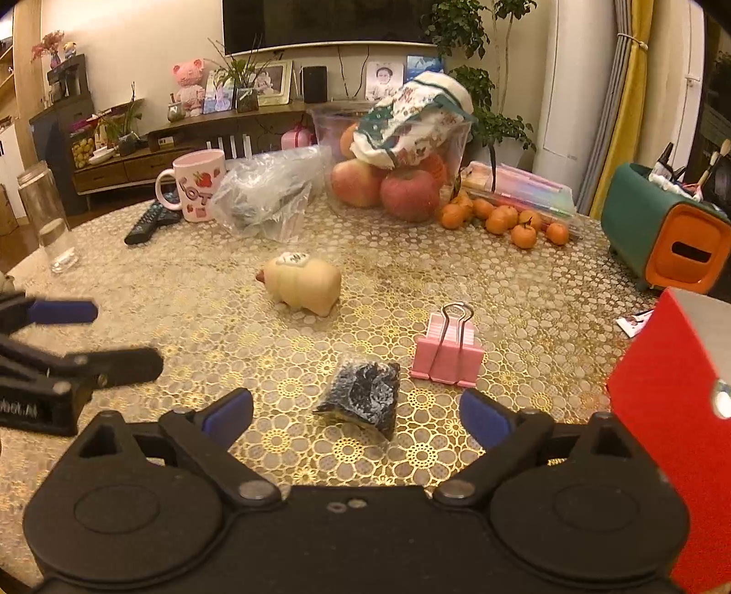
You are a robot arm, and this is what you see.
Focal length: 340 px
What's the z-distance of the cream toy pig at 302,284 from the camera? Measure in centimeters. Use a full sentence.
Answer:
The cream toy pig at 302,284 sits 28.3 centimeters from the camera.
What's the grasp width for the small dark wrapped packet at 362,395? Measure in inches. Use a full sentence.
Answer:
The estimated width of the small dark wrapped packet at 362,395 is 1.8 inches.
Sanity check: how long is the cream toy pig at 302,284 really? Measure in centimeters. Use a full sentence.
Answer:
The overall length of the cream toy pig at 302,284 works out to 7.5 centimeters.
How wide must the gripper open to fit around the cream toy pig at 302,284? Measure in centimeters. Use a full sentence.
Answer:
The real-world width of the cream toy pig at 302,284 is close to 4.9 centimeters.
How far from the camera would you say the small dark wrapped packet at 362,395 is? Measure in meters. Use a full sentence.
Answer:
From the viewpoint of this photo, the small dark wrapped packet at 362,395 is 0.215 meters away.
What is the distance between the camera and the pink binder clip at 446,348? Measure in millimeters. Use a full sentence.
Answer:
From the lens, the pink binder clip at 446,348 is about 234 millimeters away.
